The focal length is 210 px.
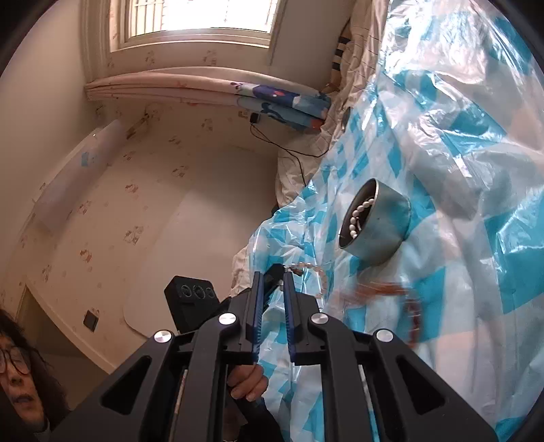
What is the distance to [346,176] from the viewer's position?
19.10 inches

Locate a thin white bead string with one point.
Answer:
(303, 264)

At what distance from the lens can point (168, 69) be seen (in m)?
0.90

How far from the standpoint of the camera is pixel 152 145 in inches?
52.99

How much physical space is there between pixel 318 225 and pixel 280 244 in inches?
6.13

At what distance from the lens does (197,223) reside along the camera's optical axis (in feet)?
3.55

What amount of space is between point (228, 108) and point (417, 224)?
4.529ft

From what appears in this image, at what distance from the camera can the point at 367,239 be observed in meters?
0.20

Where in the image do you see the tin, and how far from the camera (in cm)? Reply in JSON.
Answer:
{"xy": [377, 221], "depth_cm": 19.5}

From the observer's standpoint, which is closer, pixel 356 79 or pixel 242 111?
pixel 356 79

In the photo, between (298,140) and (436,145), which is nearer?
(436,145)

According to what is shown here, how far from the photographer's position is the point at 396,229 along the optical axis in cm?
19.4

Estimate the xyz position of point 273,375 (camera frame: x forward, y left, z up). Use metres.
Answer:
(0.360, -0.001, -0.308)

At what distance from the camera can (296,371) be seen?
10.26 inches

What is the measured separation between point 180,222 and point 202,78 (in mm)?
810

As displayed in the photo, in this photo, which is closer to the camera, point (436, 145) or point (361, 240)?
point (436, 145)

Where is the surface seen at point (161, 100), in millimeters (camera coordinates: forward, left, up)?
(1035, 732, 828)

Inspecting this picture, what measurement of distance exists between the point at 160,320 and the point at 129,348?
9.04 inches

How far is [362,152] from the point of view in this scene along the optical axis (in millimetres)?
407
